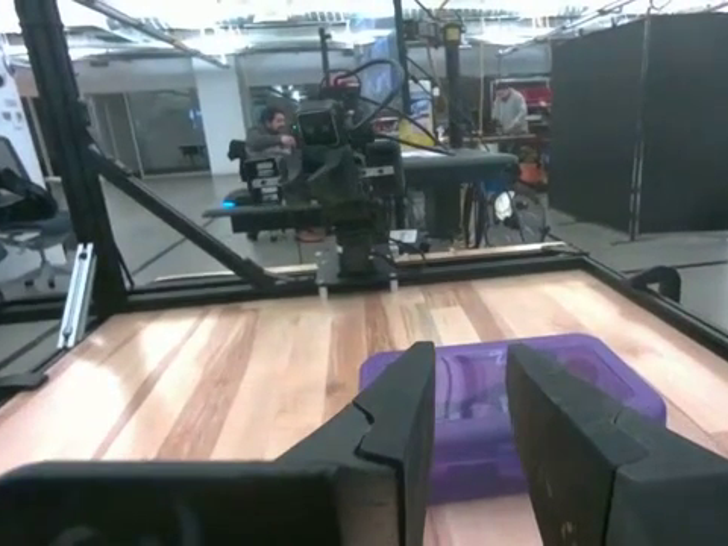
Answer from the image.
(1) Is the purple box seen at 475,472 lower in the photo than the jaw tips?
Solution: Yes.
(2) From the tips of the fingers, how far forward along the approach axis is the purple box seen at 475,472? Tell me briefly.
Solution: 17.0 cm ahead.
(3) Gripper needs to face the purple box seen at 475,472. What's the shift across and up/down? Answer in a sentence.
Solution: That's 2.2 cm to the right and 18.7 cm down.
